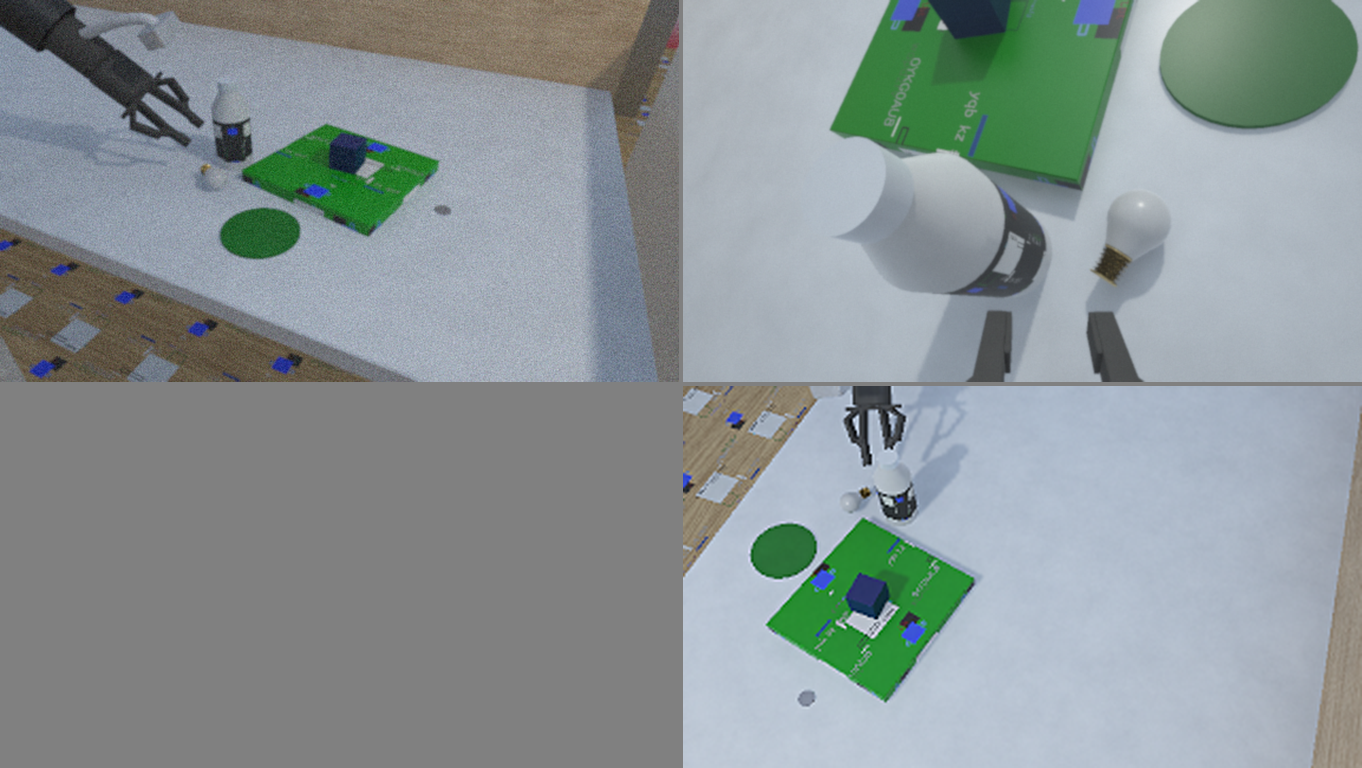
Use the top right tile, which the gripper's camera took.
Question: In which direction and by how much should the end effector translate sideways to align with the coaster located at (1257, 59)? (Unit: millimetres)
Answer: Something like 128 mm right.

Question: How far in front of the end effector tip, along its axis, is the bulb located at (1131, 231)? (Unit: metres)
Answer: About 0.043 m.

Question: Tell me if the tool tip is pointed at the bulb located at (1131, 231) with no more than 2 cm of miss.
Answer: no

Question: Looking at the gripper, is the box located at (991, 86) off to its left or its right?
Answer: Left, that's it.

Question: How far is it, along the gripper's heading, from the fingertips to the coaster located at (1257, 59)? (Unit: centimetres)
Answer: The coaster located at (1257, 59) is 11.7 cm ahead.

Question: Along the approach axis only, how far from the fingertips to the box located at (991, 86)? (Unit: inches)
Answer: About 5.7 in, forward only.

